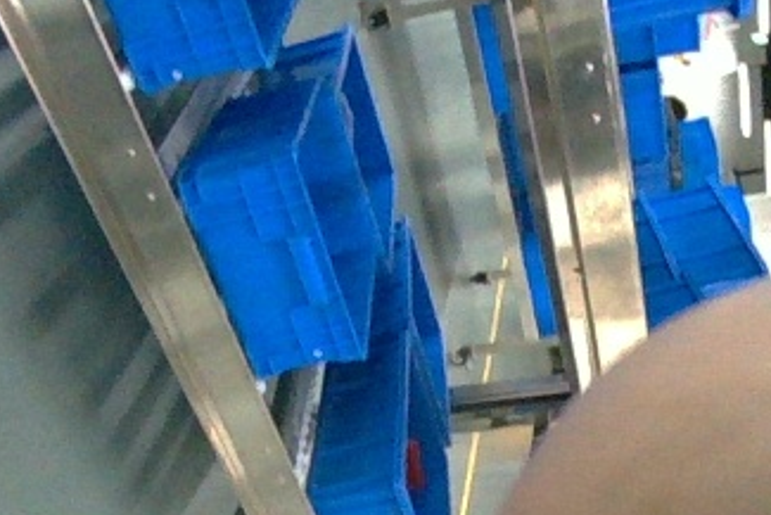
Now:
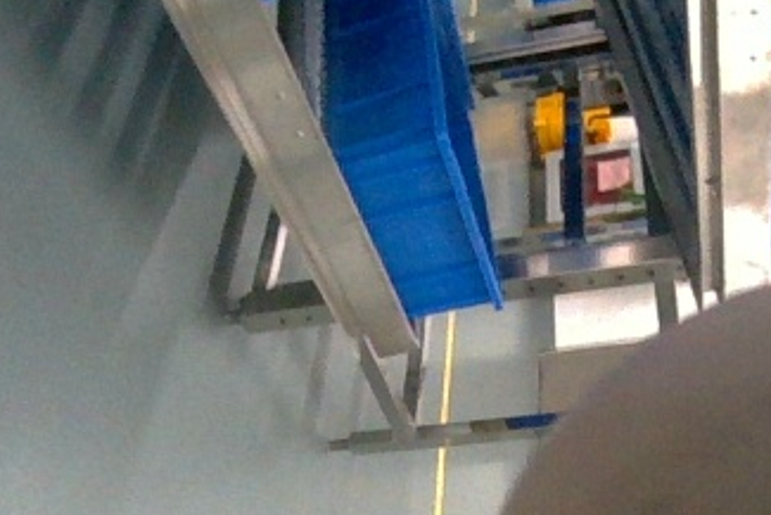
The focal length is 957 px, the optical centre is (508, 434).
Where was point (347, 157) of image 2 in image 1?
[323, 495]
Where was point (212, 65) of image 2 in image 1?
[213, 426]
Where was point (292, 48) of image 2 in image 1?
[285, 407]
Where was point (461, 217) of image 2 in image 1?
out of view
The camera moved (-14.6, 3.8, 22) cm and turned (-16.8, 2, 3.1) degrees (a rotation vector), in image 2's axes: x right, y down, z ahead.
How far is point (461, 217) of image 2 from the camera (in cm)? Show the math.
In image 1: out of view, so can't triangulate
Estimated depth ~ 133.8 cm
